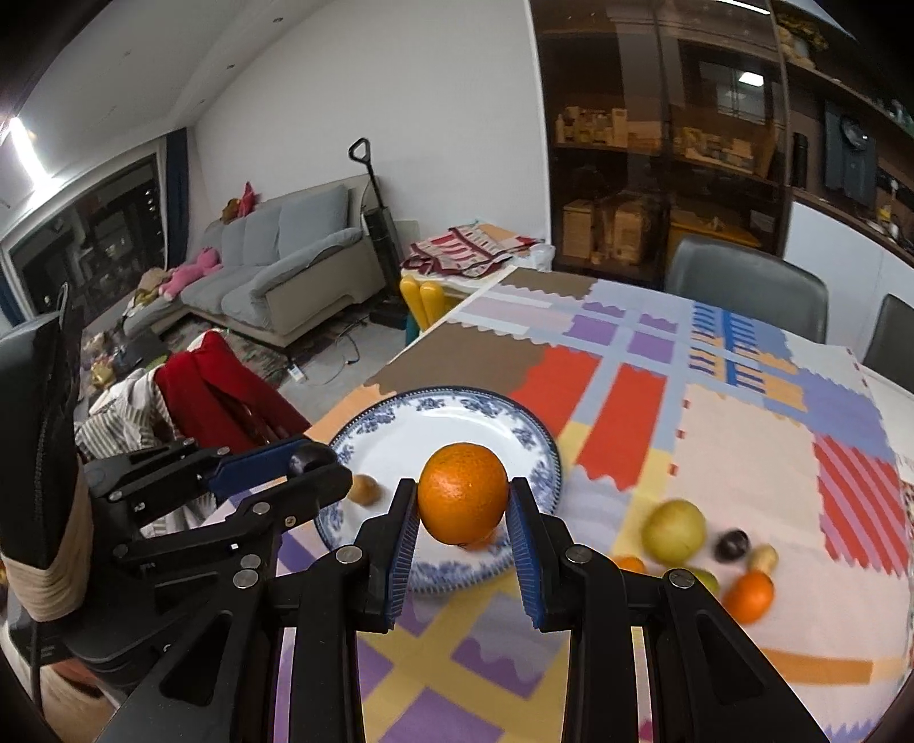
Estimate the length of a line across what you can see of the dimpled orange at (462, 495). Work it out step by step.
Real size ≈ 3.3 cm
Endpoints: (449, 545), (476, 444)
Size in the image = √((476 − 449)² + (545 − 444)²) = 105 px
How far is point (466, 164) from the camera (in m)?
1.454
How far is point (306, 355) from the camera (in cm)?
191.0
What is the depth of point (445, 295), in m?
1.297
